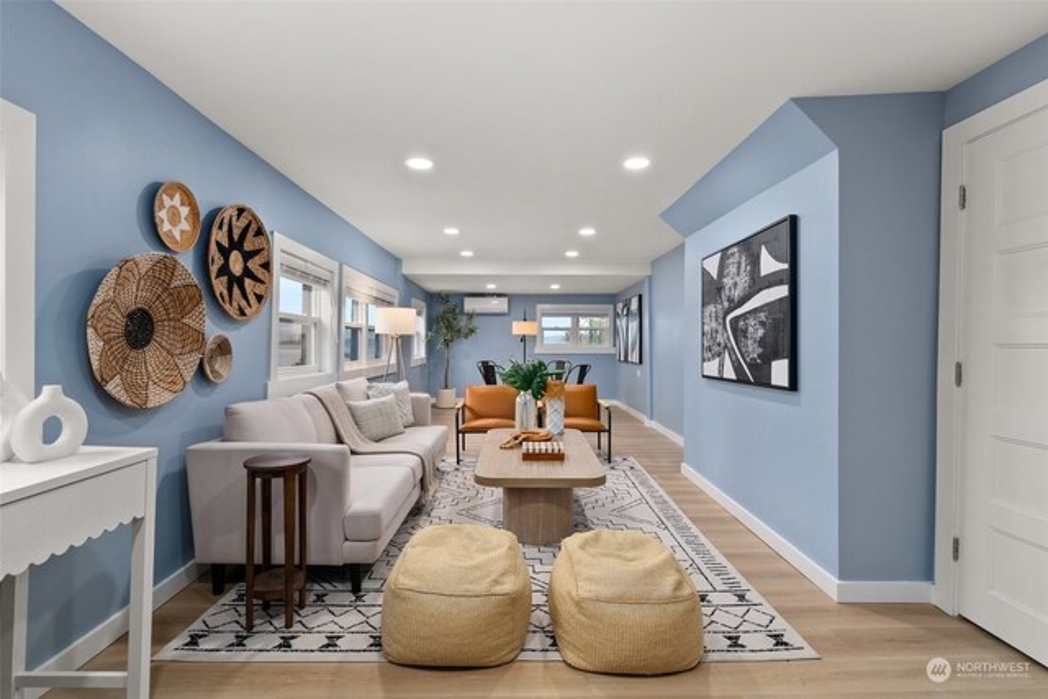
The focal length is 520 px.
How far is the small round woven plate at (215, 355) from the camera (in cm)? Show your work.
Endpoints: (222, 333), (213, 383)
Actual span ≈ 28.0 cm
Span in pixels = √((222 - 213)² + (383 - 333)²) = 51 px
Depth = focal length · actual span / span in pixels = 520 · 28.0 / 51 = 285.5 cm
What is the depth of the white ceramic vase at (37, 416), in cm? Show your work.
Endpoints: (11, 426), (88, 426)
Actual span ≈ 22.6 cm
Span in pixels = 88 - 11 = 77 px
Depth = focal length · actual span / span in pixels = 520 · 22.6 / 77 = 152.6 cm
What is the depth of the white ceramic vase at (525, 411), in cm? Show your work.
Endpoints: (525, 391), (525, 431)
Actual span ≈ 30.7 cm
Span in pixels = 431 - 391 = 40 px
Depth = focal length · actual span / span in pixels = 520 · 30.7 / 40 = 399.1 cm
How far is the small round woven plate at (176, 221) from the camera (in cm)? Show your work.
Endpoints: (176, 181), (176, 252)
Actual span ≈ 34.9 cm
Span in pixels = 252 - 181 = 71 px
Depth = focal length · actual span / span in pixels = 520 · 34.9 / 71 = 255.6 cm
